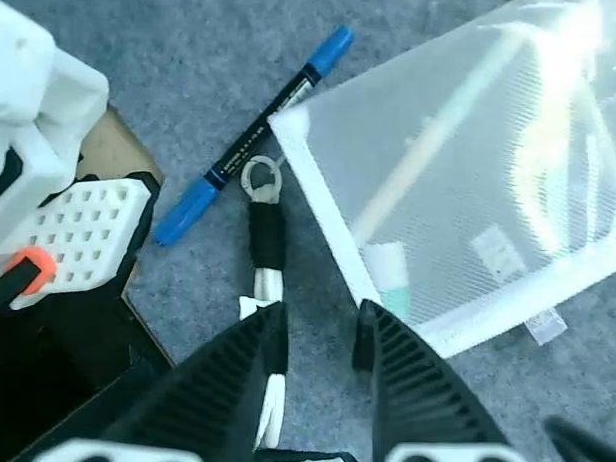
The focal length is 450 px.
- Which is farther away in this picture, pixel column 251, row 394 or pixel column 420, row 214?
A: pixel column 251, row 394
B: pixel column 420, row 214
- B
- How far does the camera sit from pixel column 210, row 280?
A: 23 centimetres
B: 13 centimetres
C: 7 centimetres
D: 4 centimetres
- A
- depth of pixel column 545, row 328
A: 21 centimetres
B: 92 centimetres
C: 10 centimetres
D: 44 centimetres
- A
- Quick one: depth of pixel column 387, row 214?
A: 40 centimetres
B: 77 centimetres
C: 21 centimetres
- C
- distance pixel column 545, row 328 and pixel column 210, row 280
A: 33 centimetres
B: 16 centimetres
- B
